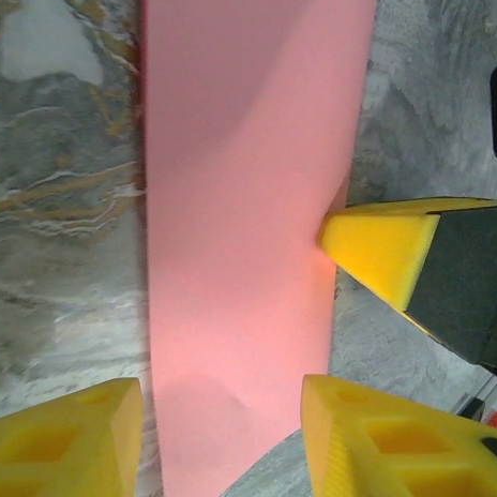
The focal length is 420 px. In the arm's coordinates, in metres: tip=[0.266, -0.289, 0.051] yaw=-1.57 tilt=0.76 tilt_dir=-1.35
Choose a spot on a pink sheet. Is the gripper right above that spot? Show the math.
Pink sheet: pixel (254, 71)
Where the gripper would land: (131, 337)
Gap right in the picture ≈ 0.046 m
Gap up in the picture ≈ 0.072 m
Picture right, in the arm's axes = (cos(yaw), sin(yaw)) = (cos(-1.57), sin(-1.57)) = (0.001, -1.000)
Picture up, in the arm's axes = (-sin(yaw), cos(yaw)) = (1.000, 0.001)
Move = gap right × picture right + gap up × picture up = 0.046 × (0.001, -1.000) + 0.072 × (1.000, 0.001) = (0.072, -0.046) m
New position = tip + move = (0.266, -0.289) + (0.072, -0.046) = (0.338, -0.335) m
Length of the move = √(0.072² + (-0.046)²) = 0.085 m
Lined up (within 0.02 m)? 0.085 ≥ 0.02, so no
